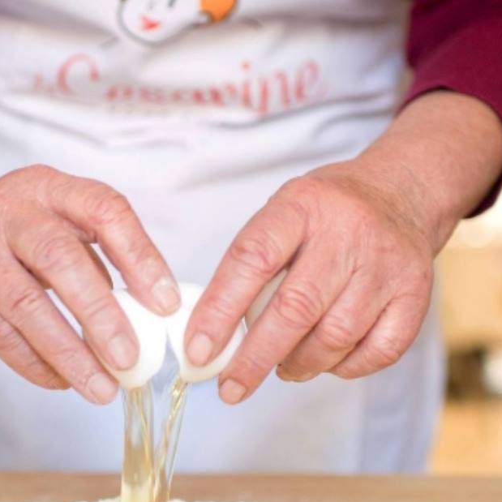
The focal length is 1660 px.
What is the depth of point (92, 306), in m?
0.737
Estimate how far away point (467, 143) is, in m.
0.880
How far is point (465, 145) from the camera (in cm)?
87.9
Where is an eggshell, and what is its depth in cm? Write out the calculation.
Pixel: (178, 339)
Endpoints: (180, 285), (211, 378)
Apparent size = sqrt((211 - 180)^2 + (378 - 285)^2) = 98 px
Real size: about 4.6 cm
Depth = focal length * real size / apparent size = 1660 * 4.6 / 98 = 77.9 cm
